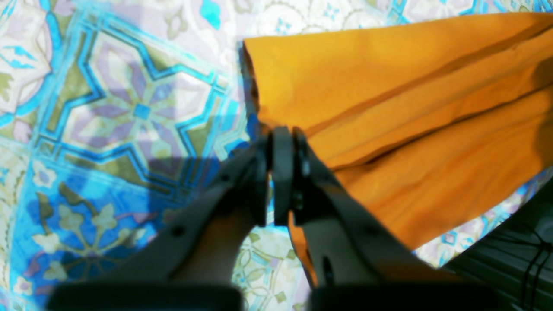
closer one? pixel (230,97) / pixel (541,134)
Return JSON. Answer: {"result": "pixel (230,97)"}
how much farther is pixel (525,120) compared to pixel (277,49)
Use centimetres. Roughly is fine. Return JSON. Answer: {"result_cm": 6}
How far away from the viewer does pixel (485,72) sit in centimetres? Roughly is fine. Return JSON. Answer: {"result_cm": 19}
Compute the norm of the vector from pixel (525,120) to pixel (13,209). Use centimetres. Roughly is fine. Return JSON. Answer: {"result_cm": 40}
